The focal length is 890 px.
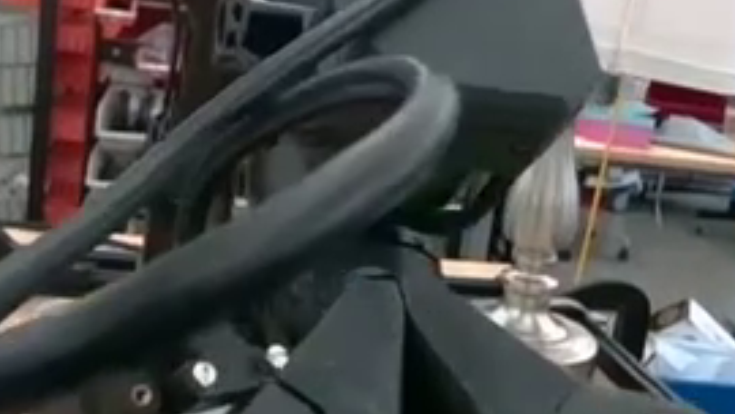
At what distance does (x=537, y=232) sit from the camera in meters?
0.70

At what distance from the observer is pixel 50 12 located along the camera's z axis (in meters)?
2.35

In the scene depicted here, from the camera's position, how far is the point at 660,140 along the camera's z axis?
2.67m

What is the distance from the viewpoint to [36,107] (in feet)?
7.93

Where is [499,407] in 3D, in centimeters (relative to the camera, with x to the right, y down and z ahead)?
(1.0, 1.6, 7.1)

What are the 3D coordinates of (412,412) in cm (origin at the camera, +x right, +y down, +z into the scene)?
(0.4, 2.0, 8.9)

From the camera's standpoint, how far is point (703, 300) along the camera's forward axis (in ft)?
11.01

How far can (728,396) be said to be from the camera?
2309mm

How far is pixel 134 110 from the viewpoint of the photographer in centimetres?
226.2

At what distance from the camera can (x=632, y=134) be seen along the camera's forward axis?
259.4 centimetres

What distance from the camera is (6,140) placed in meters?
2.58
